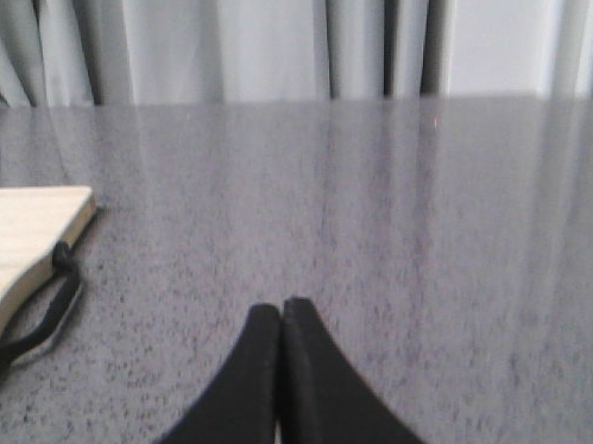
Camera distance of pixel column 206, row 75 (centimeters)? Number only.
71.7
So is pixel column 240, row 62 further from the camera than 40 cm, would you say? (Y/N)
Y
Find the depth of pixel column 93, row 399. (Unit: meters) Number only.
0.244
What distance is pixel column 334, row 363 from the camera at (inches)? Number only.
3.6
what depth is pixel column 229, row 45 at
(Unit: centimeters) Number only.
70.6
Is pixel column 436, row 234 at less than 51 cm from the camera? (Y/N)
Y
